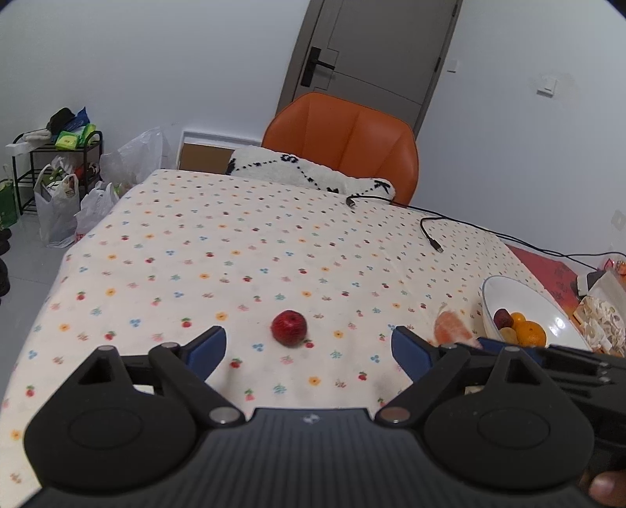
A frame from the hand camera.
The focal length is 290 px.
Should the operator aim the camera further right or left to push the white plate at (507, 293) out of the frame sooner? Format: JSON Answer: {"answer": "left"}
If the camera pans right, will the white plate at (507, 293) drift toward the middle of the frame? Format: JSON Answer: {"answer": "yes"}
